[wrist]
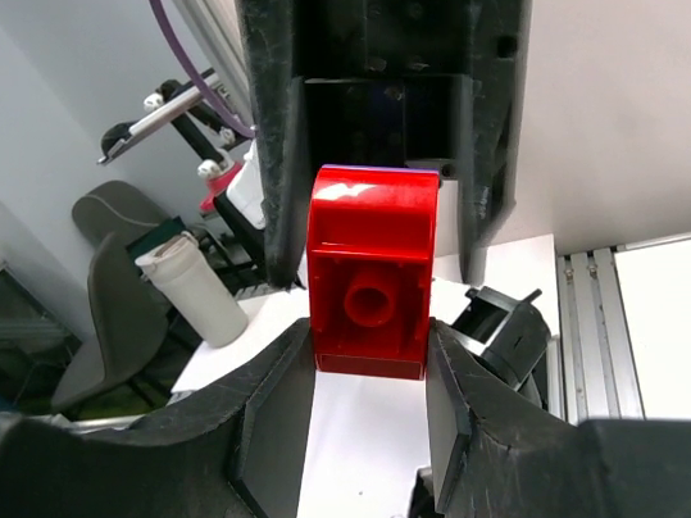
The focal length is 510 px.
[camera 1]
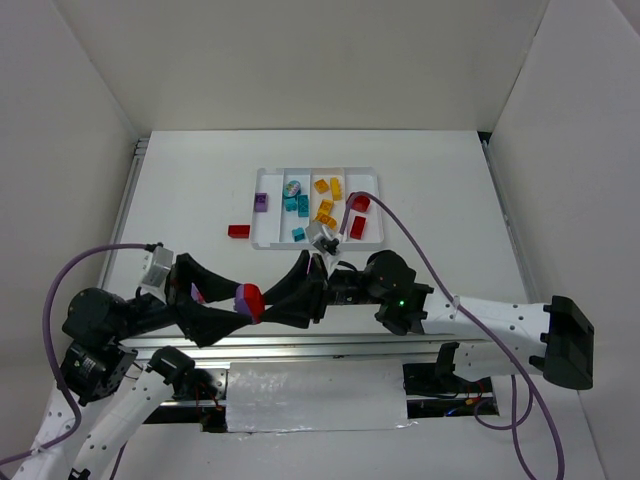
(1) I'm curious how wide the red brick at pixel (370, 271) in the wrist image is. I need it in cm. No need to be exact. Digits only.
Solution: 3
